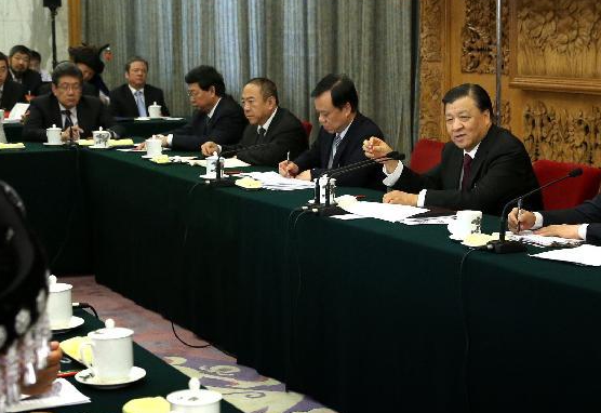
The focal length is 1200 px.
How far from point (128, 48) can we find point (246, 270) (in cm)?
711

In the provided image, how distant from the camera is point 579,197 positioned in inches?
180

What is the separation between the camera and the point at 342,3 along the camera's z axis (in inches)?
299

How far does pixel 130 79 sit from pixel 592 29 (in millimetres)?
4436

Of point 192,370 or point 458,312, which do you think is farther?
point 192,370

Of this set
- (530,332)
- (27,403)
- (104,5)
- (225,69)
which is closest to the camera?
(27,403)

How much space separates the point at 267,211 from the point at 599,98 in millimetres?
2074

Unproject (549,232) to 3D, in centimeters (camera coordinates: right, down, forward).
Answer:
(77, 8, 369)

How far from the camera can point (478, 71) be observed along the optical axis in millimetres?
6507

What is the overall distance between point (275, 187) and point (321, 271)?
0.85 m

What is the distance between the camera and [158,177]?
18.2ft

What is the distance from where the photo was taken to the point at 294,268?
4.31m

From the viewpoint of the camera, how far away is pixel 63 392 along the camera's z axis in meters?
2.23

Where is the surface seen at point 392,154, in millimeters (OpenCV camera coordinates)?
(351, -199, 4562)

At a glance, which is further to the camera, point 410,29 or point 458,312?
point 410,29

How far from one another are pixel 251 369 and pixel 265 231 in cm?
61

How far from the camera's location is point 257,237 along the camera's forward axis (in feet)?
15.0

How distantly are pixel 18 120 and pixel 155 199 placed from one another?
10.3 ft

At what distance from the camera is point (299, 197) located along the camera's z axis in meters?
4.60

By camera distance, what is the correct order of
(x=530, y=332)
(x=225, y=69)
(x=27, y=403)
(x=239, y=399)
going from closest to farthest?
(x=27, y=403) < (x=530, y=332) < (x=239, y=399) < (x=225, y=69)

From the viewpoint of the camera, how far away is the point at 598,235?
142 inches

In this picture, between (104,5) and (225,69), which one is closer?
(225,69)

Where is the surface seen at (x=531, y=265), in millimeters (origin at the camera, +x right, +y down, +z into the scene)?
(617, 158, 3200)
